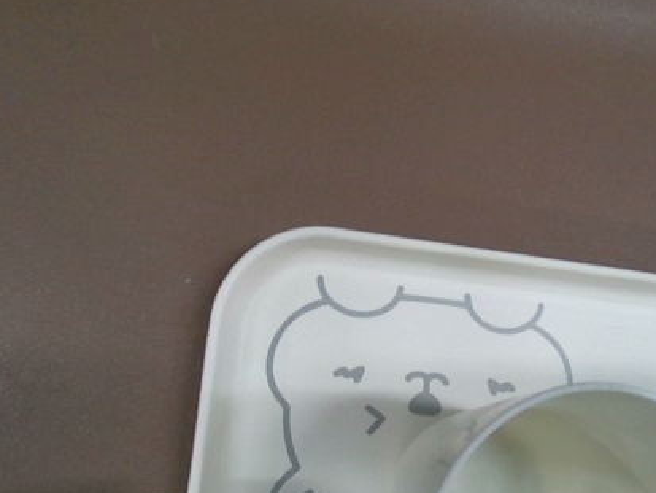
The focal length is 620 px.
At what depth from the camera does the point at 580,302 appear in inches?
8.13

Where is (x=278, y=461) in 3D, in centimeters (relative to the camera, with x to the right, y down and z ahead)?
(-1.5, 6.6, 18.8)

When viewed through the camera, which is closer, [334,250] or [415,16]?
[334,250]

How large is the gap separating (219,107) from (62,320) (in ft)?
0.276

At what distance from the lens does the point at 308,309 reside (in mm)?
198

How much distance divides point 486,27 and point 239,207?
0.369 ft

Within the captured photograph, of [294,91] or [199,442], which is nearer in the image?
[199,442]

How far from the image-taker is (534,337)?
0.664ft

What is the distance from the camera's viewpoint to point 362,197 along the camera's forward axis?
0.694 ft

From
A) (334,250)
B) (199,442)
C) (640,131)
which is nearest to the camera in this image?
(199,442)

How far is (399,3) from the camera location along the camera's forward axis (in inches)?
8.96

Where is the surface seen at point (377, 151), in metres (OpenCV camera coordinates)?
(0.017, -0.032, 0.215)

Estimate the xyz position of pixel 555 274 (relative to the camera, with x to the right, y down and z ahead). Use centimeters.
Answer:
(7.8, 0.9, 20.4)

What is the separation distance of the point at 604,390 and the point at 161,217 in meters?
0.143

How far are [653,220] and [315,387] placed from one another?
0.456 ft

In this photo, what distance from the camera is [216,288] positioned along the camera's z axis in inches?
7.93

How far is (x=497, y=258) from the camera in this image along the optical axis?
0.201 m

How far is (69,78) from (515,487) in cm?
19.6

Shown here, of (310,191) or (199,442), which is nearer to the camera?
(199,442)

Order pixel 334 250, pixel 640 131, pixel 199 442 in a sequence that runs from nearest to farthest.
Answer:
1. pixel 199 442
2. pixel 334 250
3. pixel 640 131

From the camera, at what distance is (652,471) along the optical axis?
0.157 metres

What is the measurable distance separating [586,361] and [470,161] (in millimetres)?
81

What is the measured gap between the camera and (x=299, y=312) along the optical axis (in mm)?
198
